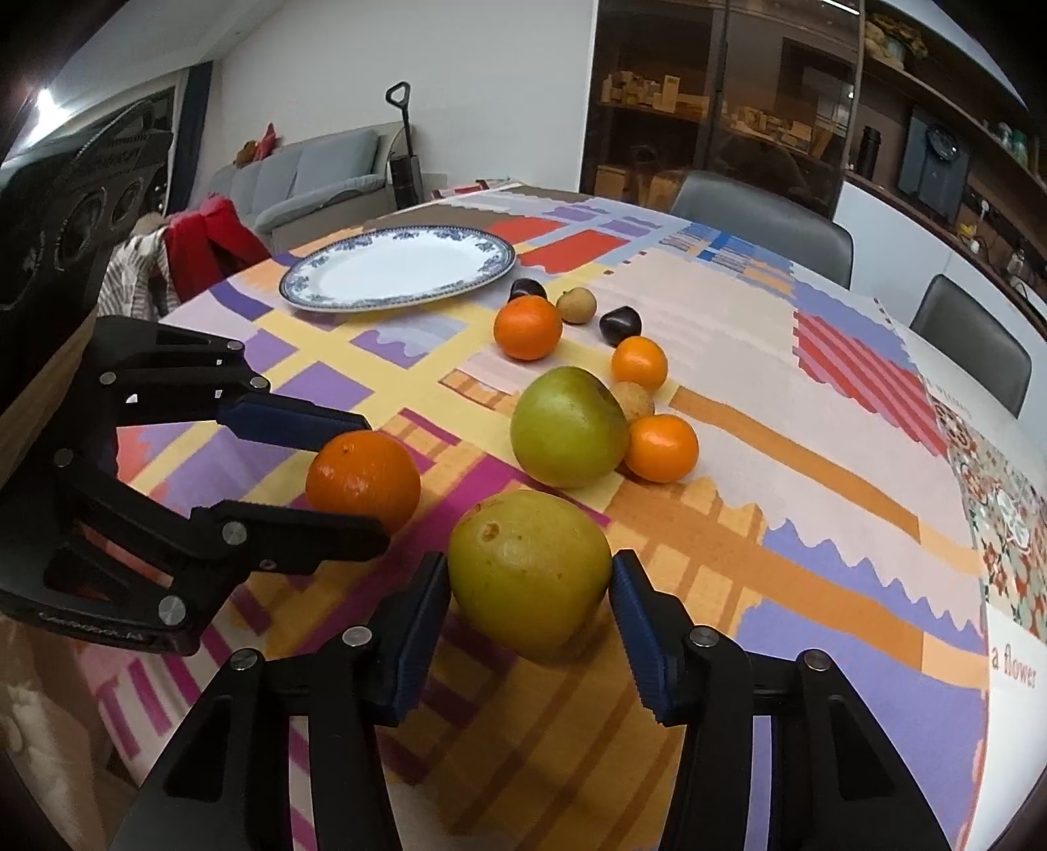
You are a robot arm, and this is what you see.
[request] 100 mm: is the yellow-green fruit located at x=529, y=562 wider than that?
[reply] No
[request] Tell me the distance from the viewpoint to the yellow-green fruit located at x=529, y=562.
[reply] 0.097 m
